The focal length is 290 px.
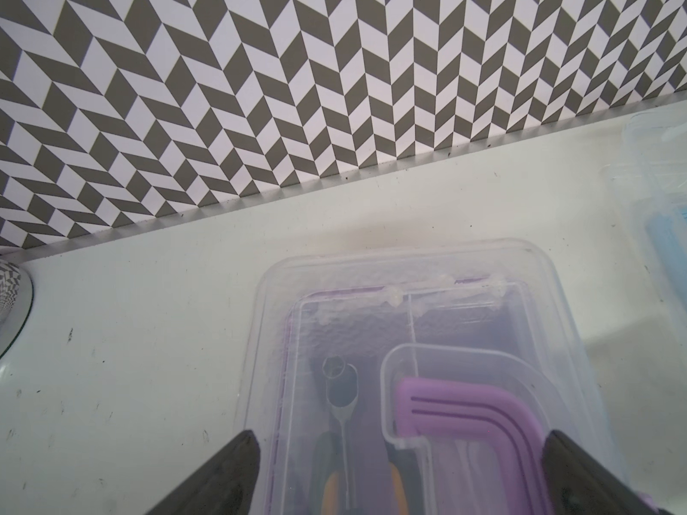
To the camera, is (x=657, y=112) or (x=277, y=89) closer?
(x=277, y=89)

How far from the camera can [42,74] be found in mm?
273

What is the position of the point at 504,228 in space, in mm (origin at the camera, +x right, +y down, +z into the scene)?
(173, -29, 290)

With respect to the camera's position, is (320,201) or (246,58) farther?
(320,201)

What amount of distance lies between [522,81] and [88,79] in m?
0.430

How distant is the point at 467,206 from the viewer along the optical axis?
1.034 feet

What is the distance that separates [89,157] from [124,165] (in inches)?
1.10

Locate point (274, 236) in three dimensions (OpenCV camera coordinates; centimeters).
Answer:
(-7.5, -2.2, 33.9)

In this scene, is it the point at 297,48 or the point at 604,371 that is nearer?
the point at 604,371

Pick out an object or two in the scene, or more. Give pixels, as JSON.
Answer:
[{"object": "purple handle", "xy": [465, 415]}]

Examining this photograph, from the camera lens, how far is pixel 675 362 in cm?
19.5

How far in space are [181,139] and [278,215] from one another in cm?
11.9

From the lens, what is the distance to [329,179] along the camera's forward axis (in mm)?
378

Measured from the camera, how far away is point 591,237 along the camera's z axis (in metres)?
0.263

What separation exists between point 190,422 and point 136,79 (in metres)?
0.278

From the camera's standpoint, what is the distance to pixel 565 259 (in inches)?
10.07

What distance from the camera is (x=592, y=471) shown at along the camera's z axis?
0.060 metres

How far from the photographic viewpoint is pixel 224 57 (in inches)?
10.82
